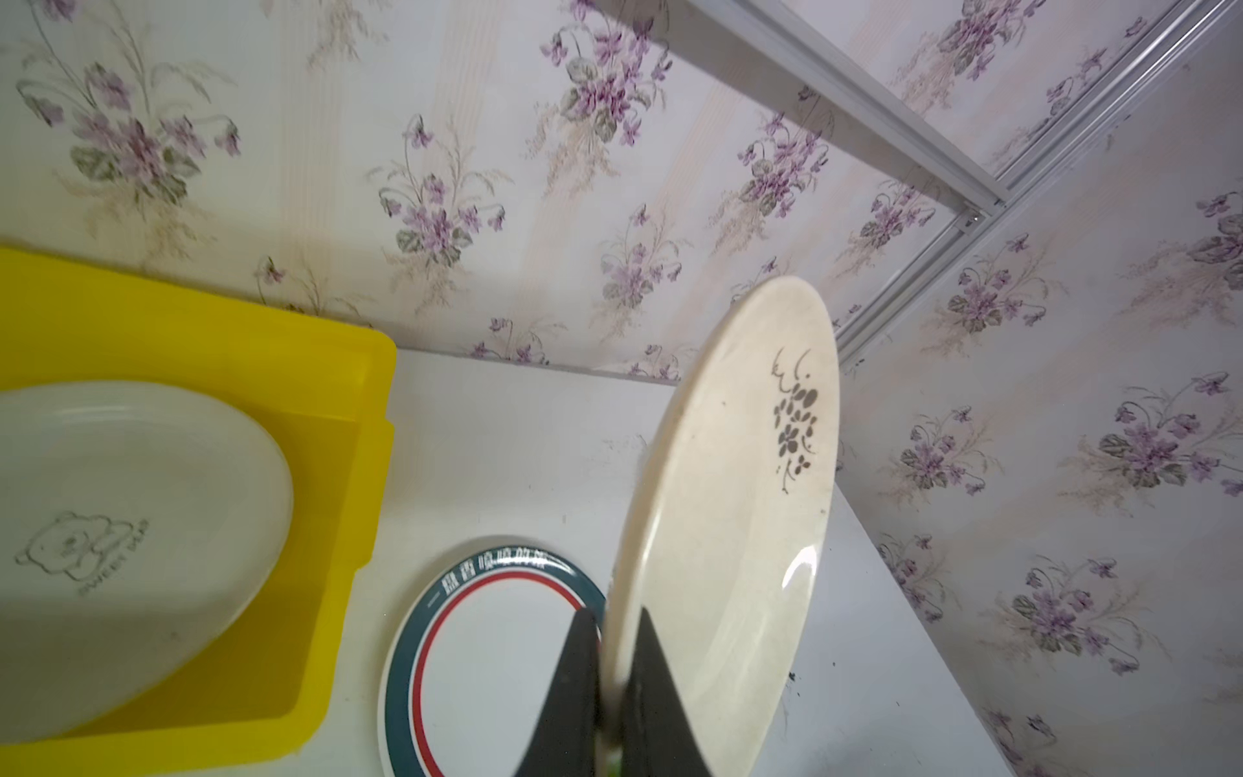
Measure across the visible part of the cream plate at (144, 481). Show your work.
Real span ~ 18.1 cm
Edges: (146, 383), (146, 687)
Apparent span = 687 - 383 = 304 px
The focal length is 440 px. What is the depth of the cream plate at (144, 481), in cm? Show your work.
Distance = focal length * real span / apparent span = 440 * 18.1 / 304 = 26.2 cm
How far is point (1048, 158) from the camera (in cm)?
55.1
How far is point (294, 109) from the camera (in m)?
0.340
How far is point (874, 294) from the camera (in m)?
0.703
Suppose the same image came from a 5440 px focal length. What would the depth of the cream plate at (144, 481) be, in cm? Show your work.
Distance = focal length * real span / apparent span = 5440 * 18.1 / 304 = 323.9 cm
